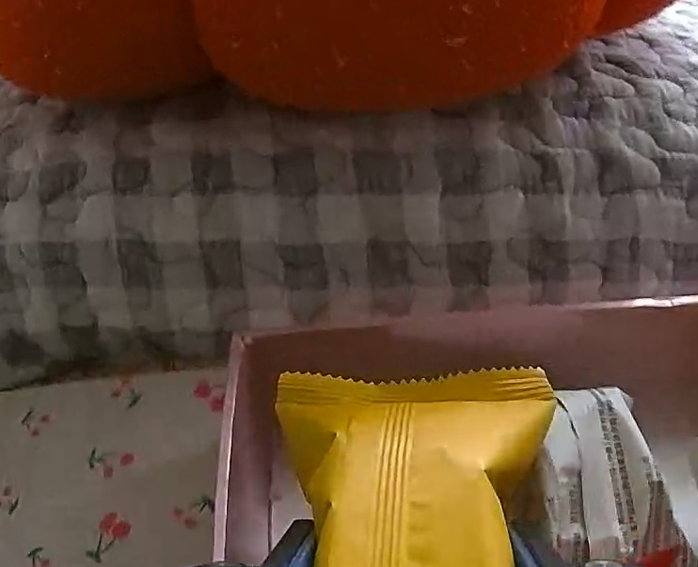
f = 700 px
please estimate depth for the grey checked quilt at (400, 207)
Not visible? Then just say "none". Roughly 0.26 meters
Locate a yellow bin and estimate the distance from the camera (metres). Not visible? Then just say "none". none
